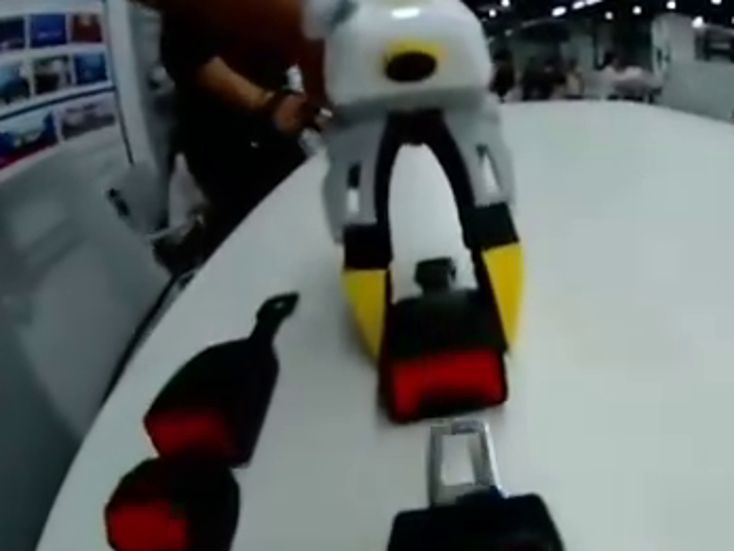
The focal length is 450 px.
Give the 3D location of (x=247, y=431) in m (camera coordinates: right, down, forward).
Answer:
(-0.052, 0.062, 0.176)

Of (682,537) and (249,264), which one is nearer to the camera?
(682,537)

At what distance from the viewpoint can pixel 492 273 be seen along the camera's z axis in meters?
0.197

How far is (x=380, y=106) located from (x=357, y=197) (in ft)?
0.147

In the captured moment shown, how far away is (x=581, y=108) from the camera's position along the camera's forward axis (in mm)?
1159

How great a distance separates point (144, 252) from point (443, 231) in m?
0.282

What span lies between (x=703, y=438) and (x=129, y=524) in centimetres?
21.9

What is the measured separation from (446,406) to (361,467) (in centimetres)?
4.1

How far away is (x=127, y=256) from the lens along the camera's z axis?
0.374m

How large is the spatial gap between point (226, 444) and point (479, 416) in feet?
0.343

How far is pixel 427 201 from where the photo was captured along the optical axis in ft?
1.515

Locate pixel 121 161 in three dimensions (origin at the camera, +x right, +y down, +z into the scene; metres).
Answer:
(-1.214, -0.611, 1.904)

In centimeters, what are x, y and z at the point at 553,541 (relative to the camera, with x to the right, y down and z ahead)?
(4.7, 6.8, 9.3)

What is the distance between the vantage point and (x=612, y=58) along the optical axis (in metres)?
4.407

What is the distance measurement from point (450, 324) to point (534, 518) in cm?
9.5

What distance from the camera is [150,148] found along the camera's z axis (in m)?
2.088

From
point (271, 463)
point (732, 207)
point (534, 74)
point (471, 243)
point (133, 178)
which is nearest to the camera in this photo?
point (271, 463)

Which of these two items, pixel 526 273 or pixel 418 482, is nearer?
pixel 418 482

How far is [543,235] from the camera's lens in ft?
1.073

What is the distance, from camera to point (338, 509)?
145 mm

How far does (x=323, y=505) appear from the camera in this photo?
0.148 metres

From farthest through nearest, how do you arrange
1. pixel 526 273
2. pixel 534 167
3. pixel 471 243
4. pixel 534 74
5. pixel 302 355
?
pixel 534 74 > pixel 534 167 > pixel 526 273 > pixel 302 355 > pixel 471 243

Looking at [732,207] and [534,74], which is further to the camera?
[534,74]
